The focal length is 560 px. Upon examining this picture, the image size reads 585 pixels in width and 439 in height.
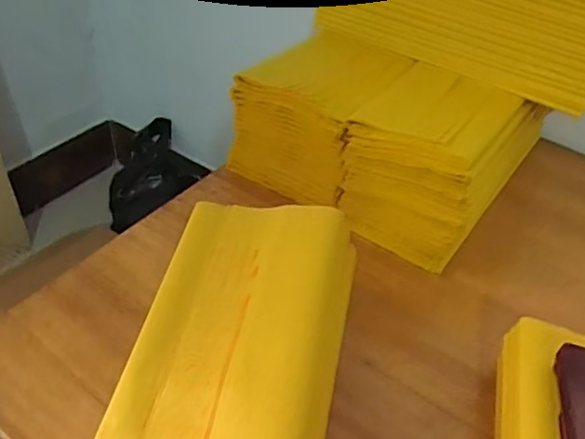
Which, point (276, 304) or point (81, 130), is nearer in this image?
point (276, 304)

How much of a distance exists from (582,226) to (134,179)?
0.823m

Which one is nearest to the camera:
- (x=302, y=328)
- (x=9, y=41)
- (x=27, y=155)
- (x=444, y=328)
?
(x=302, y=328)

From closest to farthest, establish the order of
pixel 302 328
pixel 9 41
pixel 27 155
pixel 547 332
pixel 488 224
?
pixel 302 328
pixel 547 332
pixel 488 224
pixel 9 41
pixel 27 155

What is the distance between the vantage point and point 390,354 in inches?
18.64

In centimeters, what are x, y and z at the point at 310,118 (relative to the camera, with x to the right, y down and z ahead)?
(1.7, -9.6, 53.4)

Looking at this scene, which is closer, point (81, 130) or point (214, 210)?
point (214, 210)

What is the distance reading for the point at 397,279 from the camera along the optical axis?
53.8 centimetres

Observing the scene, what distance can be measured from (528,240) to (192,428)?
1.386 ft

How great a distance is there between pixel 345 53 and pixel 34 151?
2.669 ft

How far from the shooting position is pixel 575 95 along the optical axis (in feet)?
1.810

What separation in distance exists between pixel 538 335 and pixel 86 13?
1.086 m

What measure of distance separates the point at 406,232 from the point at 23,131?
0.900m

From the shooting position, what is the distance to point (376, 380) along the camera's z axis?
1.491ft

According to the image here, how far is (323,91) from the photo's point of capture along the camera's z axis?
1.979ft

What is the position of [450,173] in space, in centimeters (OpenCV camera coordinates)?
(13.6, -3.9, 48.0)

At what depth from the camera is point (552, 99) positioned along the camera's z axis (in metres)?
0.566

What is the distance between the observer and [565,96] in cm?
55.8

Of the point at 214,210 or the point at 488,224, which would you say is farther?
the point at 488,224

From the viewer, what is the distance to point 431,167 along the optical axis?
488mm

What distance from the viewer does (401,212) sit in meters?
0.538

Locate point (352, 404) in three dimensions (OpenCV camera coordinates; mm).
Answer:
(47, 143, 434)

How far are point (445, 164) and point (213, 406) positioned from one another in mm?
280
